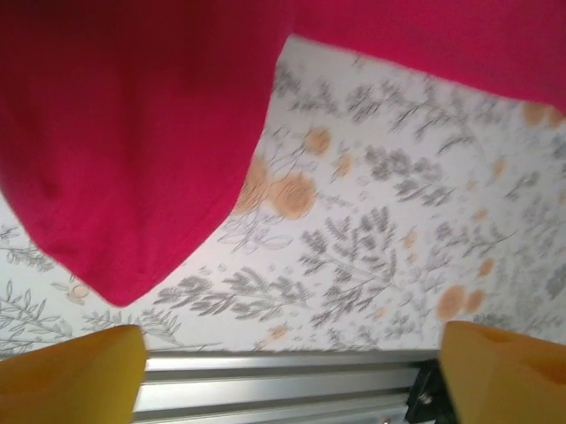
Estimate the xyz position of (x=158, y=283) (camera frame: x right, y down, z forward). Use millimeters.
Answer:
(-72, 40, 194)

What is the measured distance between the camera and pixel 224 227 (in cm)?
20.4

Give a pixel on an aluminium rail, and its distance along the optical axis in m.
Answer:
[283, 389], 0.268 m

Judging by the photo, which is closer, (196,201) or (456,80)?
(196,201)

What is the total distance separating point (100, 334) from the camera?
0.09 m

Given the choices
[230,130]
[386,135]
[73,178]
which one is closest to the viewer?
[73,178]

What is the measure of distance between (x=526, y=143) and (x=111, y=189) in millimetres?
353

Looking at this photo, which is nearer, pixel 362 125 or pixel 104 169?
pixel 104 169

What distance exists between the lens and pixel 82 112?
153 mm

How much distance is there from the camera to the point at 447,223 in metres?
0.30

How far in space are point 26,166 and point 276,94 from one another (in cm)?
12.6

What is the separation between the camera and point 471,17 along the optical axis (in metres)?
0.24

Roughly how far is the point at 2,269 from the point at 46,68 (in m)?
0.09

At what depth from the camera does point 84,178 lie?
0.526ft

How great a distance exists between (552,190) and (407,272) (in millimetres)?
213

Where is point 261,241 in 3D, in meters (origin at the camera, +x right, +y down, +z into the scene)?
(-0.016, 0.018, 0.219)

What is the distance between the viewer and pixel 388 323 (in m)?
0.30

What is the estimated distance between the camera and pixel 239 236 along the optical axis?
0.21 meters
